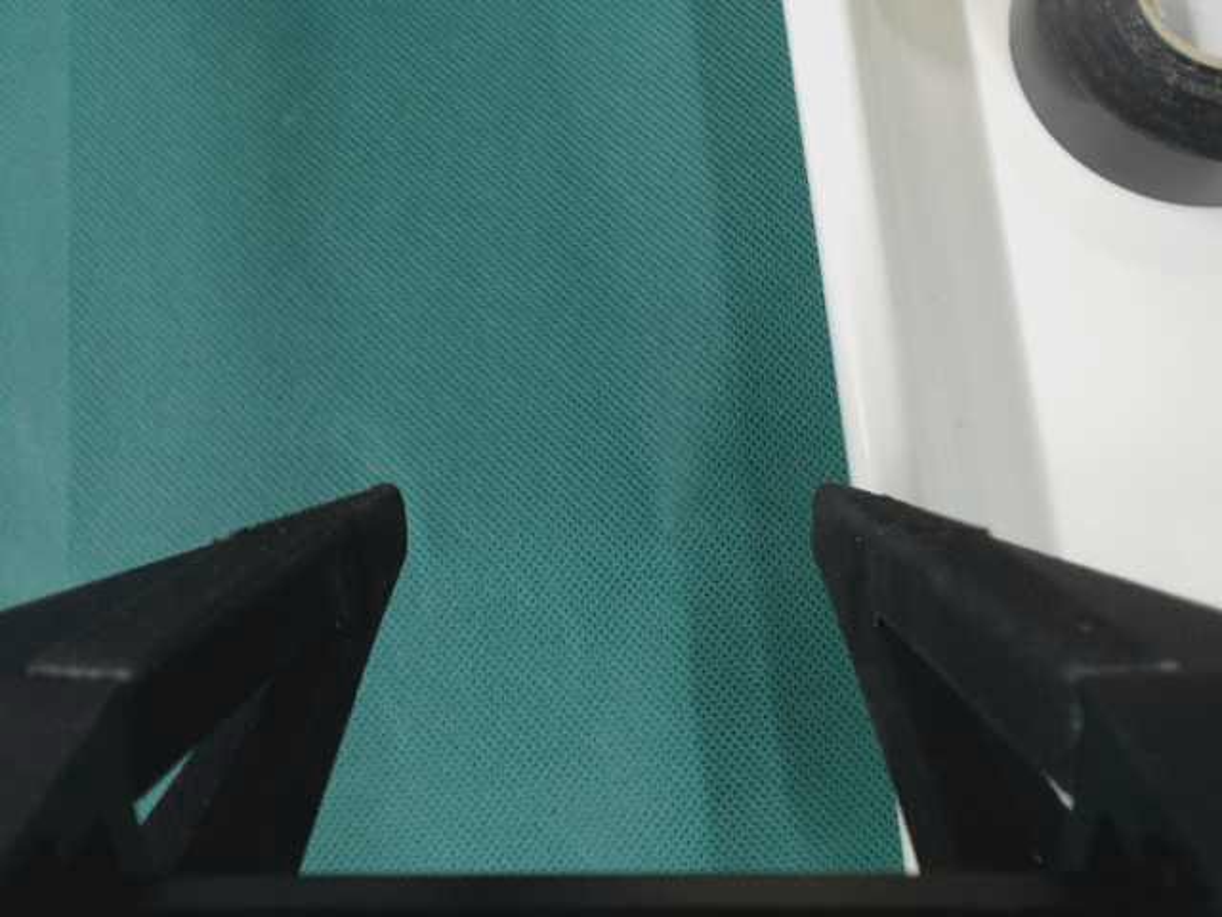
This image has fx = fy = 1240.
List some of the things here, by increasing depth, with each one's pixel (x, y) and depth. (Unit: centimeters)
black tape roll: [1123, 94], 21.6 cm
white plastic tray: [1028, 344], 22.7 cm

